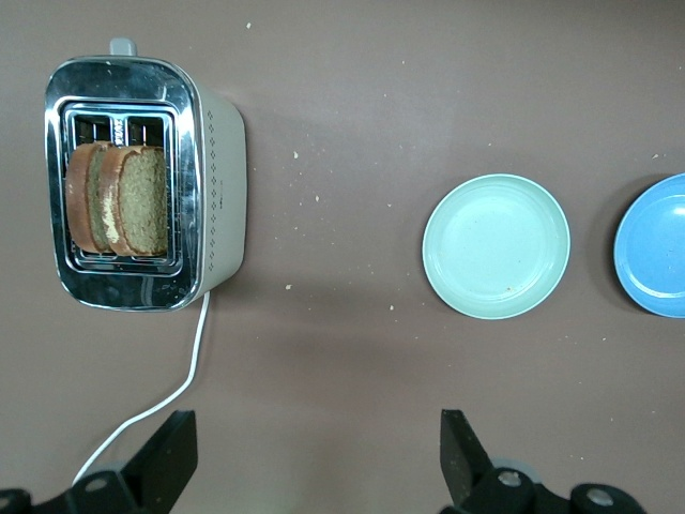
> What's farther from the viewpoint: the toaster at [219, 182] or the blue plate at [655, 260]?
blue plate
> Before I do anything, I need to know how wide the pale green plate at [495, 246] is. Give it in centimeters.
19.9
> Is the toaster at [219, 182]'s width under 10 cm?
no
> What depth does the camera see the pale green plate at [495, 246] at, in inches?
22.3
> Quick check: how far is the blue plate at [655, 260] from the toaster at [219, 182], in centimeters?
57.6
